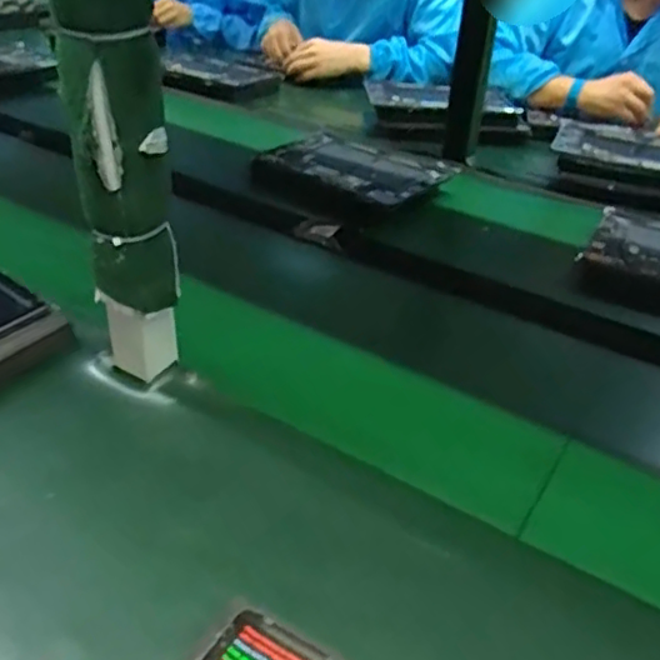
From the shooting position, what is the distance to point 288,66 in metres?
1.455

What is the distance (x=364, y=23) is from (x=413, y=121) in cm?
48.2

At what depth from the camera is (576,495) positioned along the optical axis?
0.551 metres

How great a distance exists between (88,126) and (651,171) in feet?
2.633

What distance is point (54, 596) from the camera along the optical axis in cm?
45.9

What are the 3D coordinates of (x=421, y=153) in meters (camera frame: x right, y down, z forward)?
(0.147, -0.283, 1.117)

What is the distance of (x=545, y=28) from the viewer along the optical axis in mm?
1347

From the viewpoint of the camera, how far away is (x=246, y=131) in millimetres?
1351

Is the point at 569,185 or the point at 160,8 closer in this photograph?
the point at 569,185

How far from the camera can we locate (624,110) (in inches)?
48.69

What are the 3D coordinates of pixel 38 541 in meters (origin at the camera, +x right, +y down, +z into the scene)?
(-0.206, 0.150, 0.493)

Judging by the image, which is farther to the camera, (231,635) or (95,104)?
(95,104)

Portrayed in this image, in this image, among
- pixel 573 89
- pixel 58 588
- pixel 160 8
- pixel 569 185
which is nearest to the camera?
pixel 58 588

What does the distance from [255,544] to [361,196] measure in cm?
57.4

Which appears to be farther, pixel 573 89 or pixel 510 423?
pixel 573 89

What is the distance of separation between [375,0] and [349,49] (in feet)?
0.585

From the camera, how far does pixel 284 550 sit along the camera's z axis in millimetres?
481

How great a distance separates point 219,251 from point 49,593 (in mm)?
638

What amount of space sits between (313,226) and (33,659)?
0.596 meters

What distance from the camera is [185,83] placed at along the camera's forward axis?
1.325 metres

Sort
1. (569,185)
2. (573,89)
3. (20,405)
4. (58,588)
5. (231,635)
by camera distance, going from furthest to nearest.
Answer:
(573,89), (569,185), (20,405), (58,588), (231,635)

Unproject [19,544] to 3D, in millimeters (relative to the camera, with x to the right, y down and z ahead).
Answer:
(-219, 151, 492)

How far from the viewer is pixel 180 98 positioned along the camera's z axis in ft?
4.262
